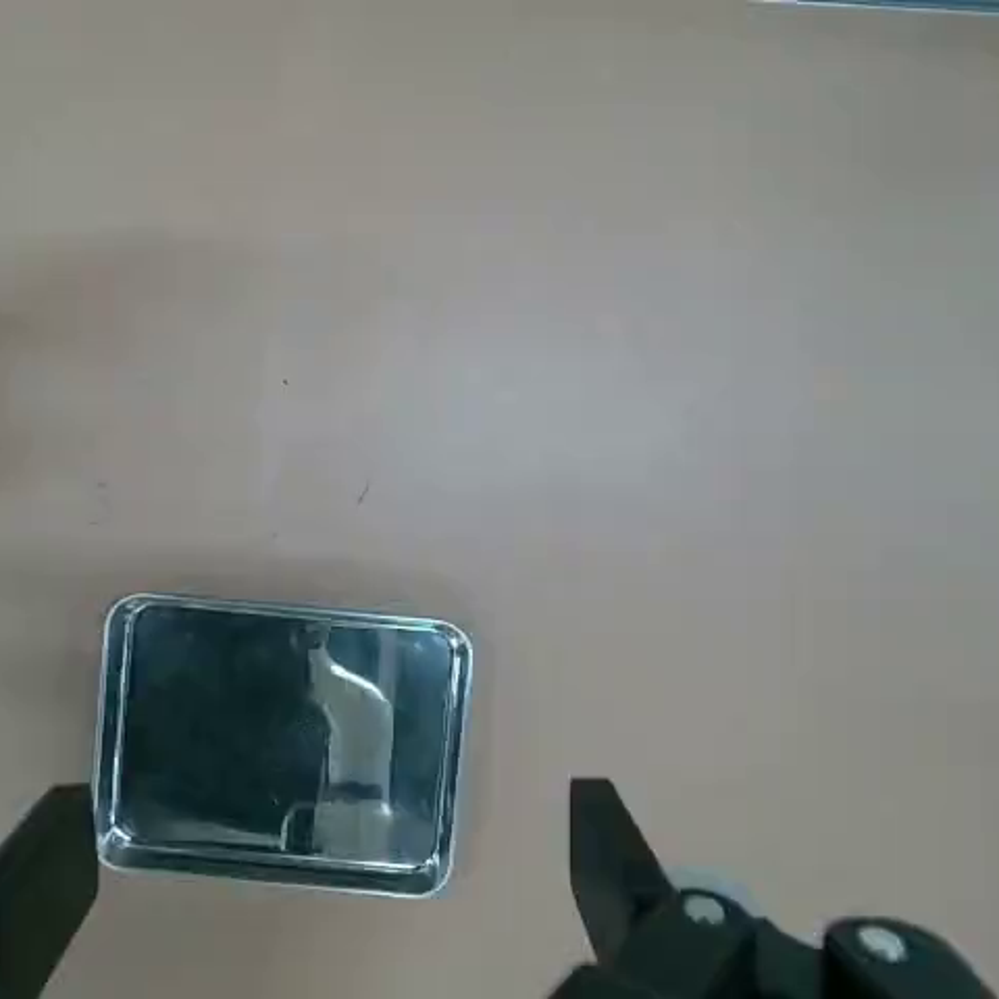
From this vantage point, how far off is the metal tray near 282,739? Reply in plain English. Answer: The metal tray near 282,739 has a depth from the camera of 58.6 cm.
I'm about to grab the metal tray near 282,739. How wide is it? Reply in plain English. Answer: Side to side, the width of the metal tray near 282,739 is about 26.4 cm.
